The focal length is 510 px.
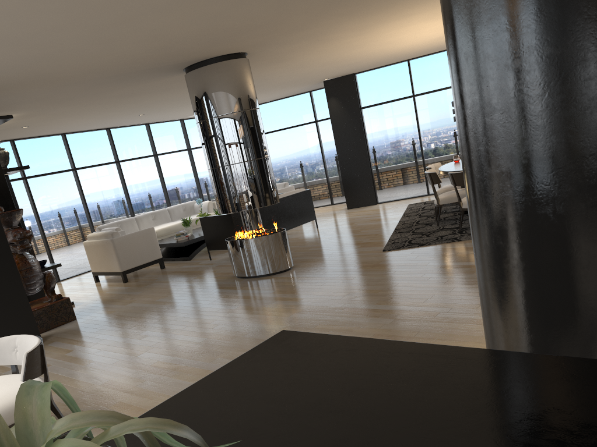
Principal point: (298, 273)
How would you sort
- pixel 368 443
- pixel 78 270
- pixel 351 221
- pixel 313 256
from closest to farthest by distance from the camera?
pixel 368 443 < pixel 313 256 < pixel 351 221 < pixel 78 270

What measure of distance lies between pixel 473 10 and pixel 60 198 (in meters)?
9.88

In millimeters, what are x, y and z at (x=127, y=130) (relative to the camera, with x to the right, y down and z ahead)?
(-3695, -3096, 11151)

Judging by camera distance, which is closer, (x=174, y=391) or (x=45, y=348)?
(x=174, y=391)

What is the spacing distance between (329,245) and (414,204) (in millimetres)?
2859

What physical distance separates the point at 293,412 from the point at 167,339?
4313mm

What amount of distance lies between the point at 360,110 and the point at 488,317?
934cm

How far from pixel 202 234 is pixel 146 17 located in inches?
226

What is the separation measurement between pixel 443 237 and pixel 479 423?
6.21m

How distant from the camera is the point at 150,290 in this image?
7427mm

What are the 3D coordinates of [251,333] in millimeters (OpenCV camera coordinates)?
(-425, 548, 4660)

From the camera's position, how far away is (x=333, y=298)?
5.17 metres

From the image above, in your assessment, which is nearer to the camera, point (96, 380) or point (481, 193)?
point (481, 193)

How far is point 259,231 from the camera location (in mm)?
6705

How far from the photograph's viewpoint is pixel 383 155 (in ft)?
35.7

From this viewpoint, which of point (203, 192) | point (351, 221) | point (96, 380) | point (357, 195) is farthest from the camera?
point (203, 192)

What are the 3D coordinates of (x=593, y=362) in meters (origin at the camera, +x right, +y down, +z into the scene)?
(0.49, 0.15, 0.85)

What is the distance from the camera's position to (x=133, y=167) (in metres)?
11.3

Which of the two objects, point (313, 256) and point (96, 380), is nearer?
point (96, 380)

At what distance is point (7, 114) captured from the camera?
6847mm

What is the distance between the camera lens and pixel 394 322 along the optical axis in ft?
13.7

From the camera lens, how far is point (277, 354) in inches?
46.0

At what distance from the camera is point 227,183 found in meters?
6.48
